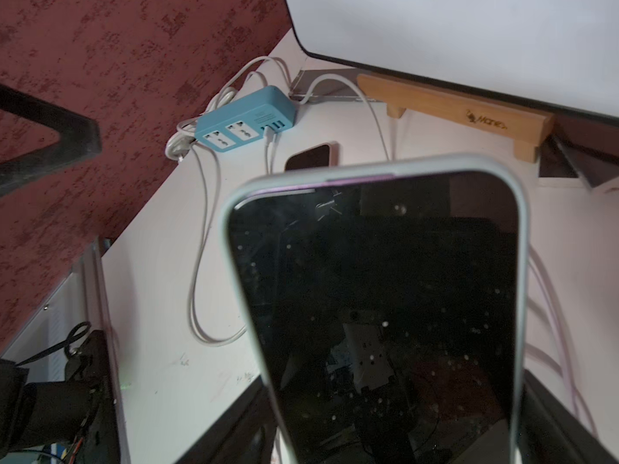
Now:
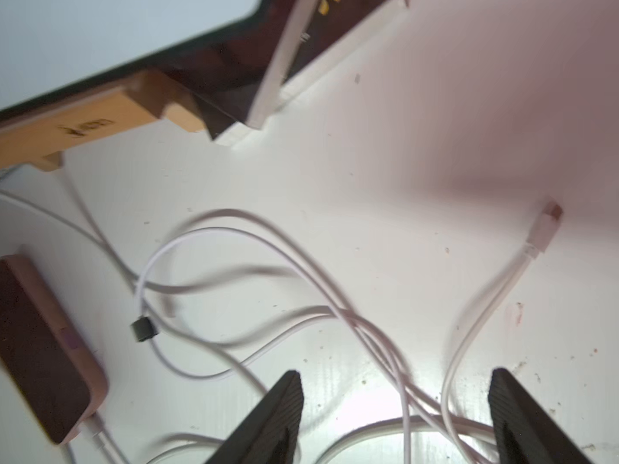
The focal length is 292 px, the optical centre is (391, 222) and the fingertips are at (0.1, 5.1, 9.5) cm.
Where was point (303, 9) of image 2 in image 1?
out of view
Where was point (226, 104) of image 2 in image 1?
[584, 164]
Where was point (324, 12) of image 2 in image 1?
out of view
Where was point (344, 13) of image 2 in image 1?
out of view
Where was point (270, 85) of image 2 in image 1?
out of view
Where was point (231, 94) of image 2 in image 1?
[596, 161]
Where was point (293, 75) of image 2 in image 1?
out of view
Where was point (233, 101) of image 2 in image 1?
[594, 167]
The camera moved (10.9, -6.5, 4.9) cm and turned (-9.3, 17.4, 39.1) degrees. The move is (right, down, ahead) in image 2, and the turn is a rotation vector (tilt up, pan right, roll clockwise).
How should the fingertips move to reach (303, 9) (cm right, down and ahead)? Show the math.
Same point in image 1: out of view, so can't triangulate
Depth ≈ 16.5 cm
Right of the camera ≈ -5.0 cm
Down from the camera ≈ -11.3 cm
From the fingertips = (right, down, depth) - fingertips = (-5.0, -11.3, 16.5) - (0.1, 5.1, 9.5) = (-5.1, -16.4, 7.0) cm
Would closing now pinch that exact spot? no
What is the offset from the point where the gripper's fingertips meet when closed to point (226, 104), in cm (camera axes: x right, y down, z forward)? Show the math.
Same point in image 1: (584, 164)
Lens distortion: small
With the camera's turn undone = (584, 164) rotated by (9.3, -17.4, -39.1) degrees = (402, 47)
Disparity in x = 402 - 226 = 176 px
Pixels from centre = 402 - 391 = 11 px
Depth = (focal length · move right - pixels from centre · move ahead) / disparity = (292 · 10.9 - 11 · 4.9) / 176 = (3182.8 - 53.9) / 176 = 3128.9 / 176 = 17.8 cm
Right of the camera ≈ -10.1 cm
Down from the camera ≈ -6.8 cm
From the fingertips = (right, down, depth) - fingertips = (-10.1, -6.8, 17.8) - (0.1, 5.1, 9.5) = (-10.2, -11.9, 8.3) cm
Would closing now pinch that exact spot? no
